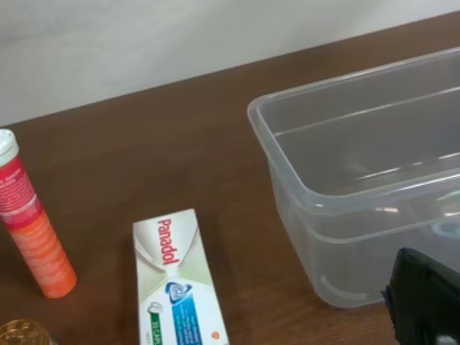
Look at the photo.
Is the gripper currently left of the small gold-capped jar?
No
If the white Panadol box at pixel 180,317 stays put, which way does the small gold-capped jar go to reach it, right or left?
right
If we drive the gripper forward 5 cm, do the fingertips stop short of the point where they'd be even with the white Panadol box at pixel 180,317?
Yes
